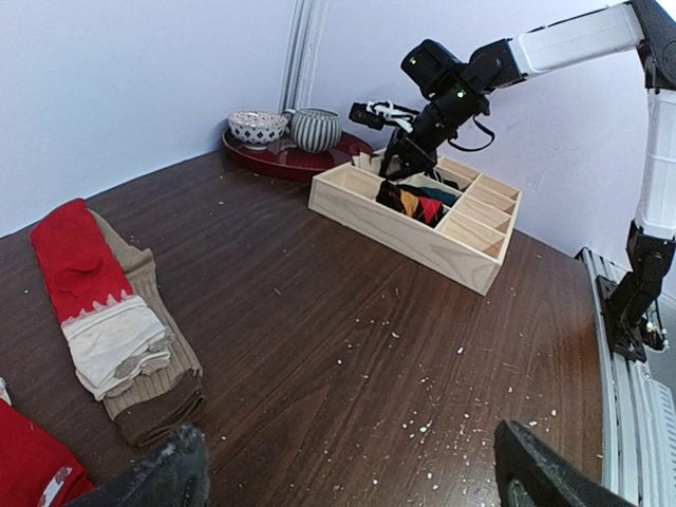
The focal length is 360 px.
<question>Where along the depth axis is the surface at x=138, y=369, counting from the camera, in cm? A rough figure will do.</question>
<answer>about 23 centimeters</answer>
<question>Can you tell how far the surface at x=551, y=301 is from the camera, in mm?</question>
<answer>about 436 millimeters</answer>
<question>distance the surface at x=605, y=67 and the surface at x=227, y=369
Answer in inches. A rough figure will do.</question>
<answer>about 29 inches</answer>
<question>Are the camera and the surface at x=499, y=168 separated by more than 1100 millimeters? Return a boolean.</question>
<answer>false</answer>
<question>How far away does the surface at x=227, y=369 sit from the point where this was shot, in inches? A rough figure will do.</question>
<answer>about 10 inches</answer>
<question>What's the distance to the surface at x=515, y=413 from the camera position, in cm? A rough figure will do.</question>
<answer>about 28 centimeters</answer>
